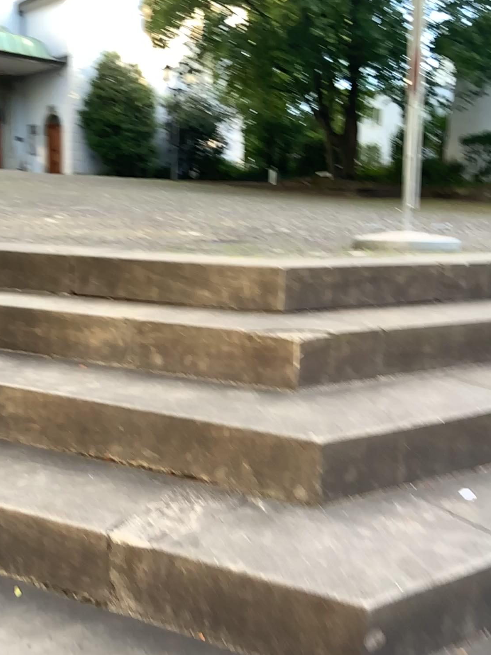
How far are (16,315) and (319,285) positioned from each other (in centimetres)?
99

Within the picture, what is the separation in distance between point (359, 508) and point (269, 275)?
1.04 m

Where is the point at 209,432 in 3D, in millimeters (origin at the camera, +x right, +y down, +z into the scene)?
(-81, 236, 1609)

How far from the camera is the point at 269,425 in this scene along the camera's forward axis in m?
1.60

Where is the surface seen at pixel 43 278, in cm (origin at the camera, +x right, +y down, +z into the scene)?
(-72, -17, 252)

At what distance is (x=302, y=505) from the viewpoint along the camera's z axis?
4.96ft

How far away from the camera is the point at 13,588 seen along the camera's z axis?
142 cm

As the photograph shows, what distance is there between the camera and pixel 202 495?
1.53 m

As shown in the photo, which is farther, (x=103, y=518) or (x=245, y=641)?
(x=103, y=518)

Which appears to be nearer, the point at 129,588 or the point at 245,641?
the point at 245,641

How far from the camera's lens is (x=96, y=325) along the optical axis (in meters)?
2.16

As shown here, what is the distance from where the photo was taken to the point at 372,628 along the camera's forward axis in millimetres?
1159

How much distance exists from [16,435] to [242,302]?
0.82m

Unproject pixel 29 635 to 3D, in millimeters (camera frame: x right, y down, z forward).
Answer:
(-382, 545, 1251)

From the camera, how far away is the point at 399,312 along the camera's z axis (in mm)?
2365

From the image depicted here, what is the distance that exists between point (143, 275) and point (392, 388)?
99 centimetres

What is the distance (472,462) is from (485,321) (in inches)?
36.3

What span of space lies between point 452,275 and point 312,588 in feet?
5.74

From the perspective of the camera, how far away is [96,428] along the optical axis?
1.73 metres

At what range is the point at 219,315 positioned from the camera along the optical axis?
7.01 feet
